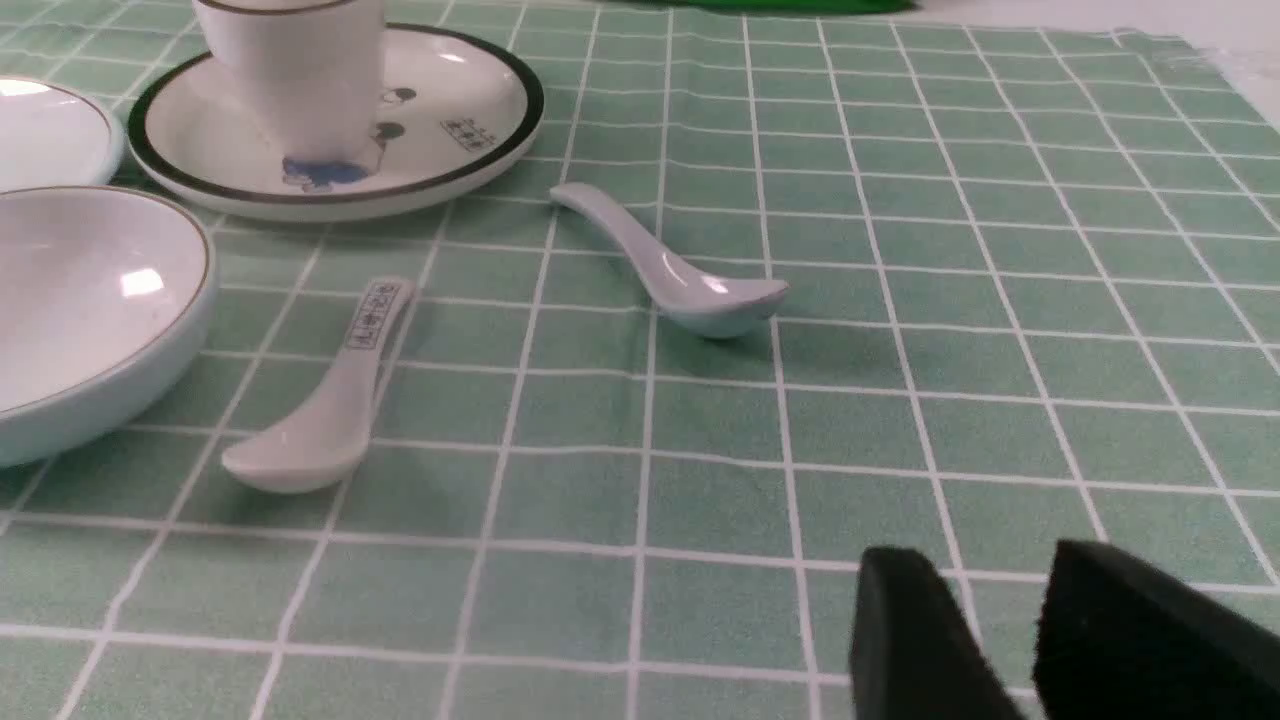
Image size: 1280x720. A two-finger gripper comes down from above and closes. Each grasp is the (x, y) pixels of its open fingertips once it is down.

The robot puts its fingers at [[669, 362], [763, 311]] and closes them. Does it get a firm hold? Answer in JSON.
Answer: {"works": false, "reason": "off_balance"}

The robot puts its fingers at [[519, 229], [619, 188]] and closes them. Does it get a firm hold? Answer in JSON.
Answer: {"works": false, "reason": "off_balance"}

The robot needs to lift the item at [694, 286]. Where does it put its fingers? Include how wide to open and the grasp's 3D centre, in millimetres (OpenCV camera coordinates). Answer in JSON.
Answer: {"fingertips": [[610, 296], [694, 257]], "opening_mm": 45, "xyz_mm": [-2, -42, 375]}

